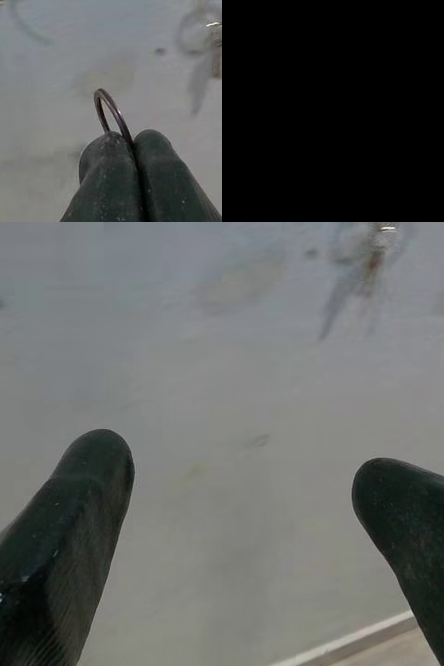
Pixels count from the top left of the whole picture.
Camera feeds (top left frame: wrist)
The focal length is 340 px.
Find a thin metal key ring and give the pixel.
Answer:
[115, 111]

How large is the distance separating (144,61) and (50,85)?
109 millimetres

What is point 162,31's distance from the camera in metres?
0.34

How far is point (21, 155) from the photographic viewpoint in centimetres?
42.6

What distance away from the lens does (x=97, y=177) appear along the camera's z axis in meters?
0.07

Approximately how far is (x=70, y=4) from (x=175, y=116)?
160 mm

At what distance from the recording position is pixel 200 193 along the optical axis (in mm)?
69

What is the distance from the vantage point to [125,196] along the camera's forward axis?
0.07 metres

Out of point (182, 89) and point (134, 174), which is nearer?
point (134, 174)

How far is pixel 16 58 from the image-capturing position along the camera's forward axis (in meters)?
0.38

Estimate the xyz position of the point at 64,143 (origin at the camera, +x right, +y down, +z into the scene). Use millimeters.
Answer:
(-57, 40, 407)

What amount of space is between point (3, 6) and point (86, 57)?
3.99 inches

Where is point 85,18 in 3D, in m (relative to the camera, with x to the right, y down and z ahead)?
(-0.026, -0.093, 0.349)

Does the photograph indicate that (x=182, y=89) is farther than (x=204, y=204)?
Yes

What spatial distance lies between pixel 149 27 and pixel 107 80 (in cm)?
7.1

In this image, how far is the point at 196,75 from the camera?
34.8 cm

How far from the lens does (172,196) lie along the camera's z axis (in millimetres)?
65

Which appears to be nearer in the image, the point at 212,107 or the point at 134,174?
the point at 134,174
